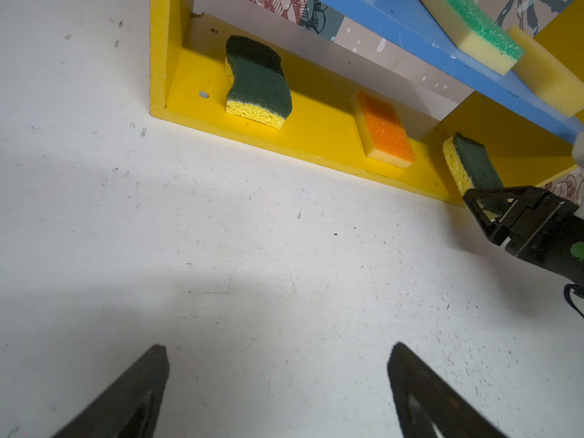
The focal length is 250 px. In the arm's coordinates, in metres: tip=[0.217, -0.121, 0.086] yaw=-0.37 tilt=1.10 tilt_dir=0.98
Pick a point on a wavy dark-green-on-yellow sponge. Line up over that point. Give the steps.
Wavy dark-green-on-yellow sponge: pixel (260, 101)
Spot straight below the gripper: (223, 371)
Gap right in the image ≈ 0.005 m
Gap up in the image ≈ 0.221 m
Image right, in the arm's axes = (cos(yaw), sin(yaw)) = (cos(-0.37), sin(-0.37)) = (0.932, -0.362)
Image up, in the arm's axes = (-sin(yaw), cos(yaw)) = (0.362, 0.932)
Move = gap right × image right + gap up × image up = 0.005 × (0.932, -0.362) + 0.221 × (0.362, 0.932) = (0.085, 0.204) m
Target = tip + move = (0.217, -0.121) + (0.085, 0.204) = (0.302, 0.083) m
Distance to move = √(0.085² + 0.204²) = 0.221 m
Lined up to begin with (within 0.02 m)? 0.221 ≥ 0.02, so no
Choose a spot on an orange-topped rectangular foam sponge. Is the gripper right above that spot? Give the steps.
Orange-topped rectangular foam sponge: pixel (381, 130)
Spot straight below the gripper: (223, 371)
Gap right in the image ≈ 0.178 m
Gap up in the image ≈ 0.264 m
Image right, in the arm's axes = (cos(yaw), sin(yaw)) = (cos(-0.37), sin(-0.37)) = (0.932, -0.362)
Image up, in the arm's axes = (-sin(yaw), cos(yaw)) = (0.362, 0.932)
Move = gap right × image right + gap up × image up = 0.178 × (0.932, -0.362) + 0.264 × (0.362, 0.932) = (0.261, 0.182) m
Target = tip + move = (0.217, -0.121) + (0.261, 0.182) = (0.478, 0.061) m
Distance to move = √(0.261² + 0.182²) = 0.318 m
Lined up (within 0.02 m)? 0.318 ≥ 0.02, so no
